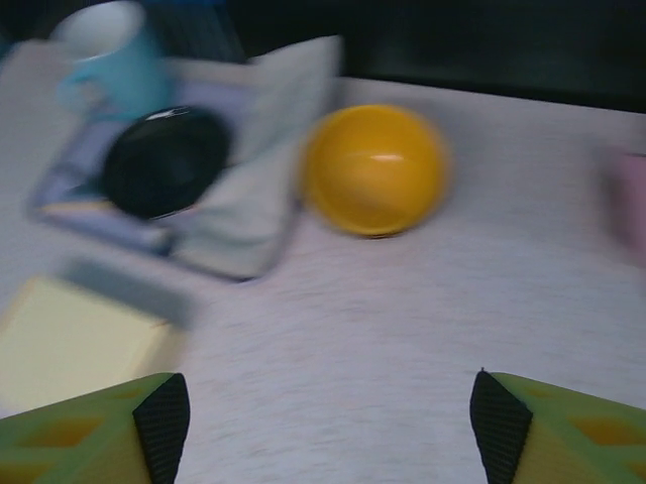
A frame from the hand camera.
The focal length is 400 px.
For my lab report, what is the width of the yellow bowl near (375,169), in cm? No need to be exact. Approximately 12 cm.
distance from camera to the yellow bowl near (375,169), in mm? About 338 mm from the camera.
